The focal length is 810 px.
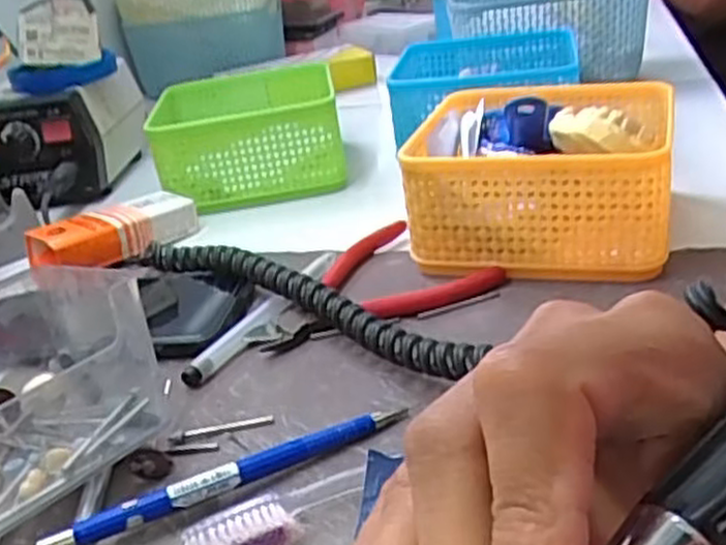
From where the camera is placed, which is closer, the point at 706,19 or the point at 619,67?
the point at 619,67

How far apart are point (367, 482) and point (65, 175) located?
38.7 centimetres

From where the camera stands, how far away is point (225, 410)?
33.7cm

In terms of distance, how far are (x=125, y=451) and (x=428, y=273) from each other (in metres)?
0.184

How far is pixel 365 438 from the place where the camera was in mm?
306

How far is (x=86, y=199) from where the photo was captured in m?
0.588

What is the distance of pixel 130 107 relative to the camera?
25.35 inches

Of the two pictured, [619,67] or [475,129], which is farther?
[619,67]

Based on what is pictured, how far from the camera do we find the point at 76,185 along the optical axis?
0.581 meters

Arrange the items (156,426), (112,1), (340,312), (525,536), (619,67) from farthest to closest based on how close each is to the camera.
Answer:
(112,1)
(619,67)
(340,312)
(156,426)
(525,536)

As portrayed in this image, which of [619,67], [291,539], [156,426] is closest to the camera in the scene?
[291,539]

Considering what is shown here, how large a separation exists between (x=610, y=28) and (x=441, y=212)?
0.329 metres

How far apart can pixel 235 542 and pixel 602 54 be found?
52.8 centimetres

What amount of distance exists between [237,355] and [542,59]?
0.390 m

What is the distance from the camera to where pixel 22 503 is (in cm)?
27.2

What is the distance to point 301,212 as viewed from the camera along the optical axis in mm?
560

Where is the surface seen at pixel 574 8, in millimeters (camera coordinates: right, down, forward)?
(165, -206, 629)

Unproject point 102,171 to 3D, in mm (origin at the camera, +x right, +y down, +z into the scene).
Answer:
(-191, -74, 594)

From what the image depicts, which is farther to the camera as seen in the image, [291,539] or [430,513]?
[291,539]

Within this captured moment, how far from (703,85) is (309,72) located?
0.313 meters

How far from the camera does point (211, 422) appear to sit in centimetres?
32.9

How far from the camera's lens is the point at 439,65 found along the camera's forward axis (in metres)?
0.632

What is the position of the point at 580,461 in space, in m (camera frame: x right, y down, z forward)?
(0.035, 0.031, 0.132)
